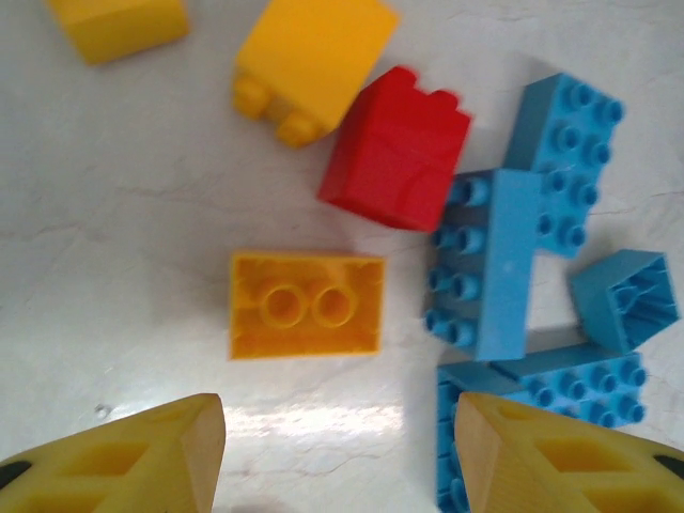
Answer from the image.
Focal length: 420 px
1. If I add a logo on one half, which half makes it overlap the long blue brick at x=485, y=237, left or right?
right
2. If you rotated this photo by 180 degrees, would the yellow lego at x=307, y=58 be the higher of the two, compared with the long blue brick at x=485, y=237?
no
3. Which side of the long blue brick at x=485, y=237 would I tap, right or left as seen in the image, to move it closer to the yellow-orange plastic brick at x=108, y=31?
right
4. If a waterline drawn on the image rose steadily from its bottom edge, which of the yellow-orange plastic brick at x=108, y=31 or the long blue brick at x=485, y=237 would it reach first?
the long blue brick
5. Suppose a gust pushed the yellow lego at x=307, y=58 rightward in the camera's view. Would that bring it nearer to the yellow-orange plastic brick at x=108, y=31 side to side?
no
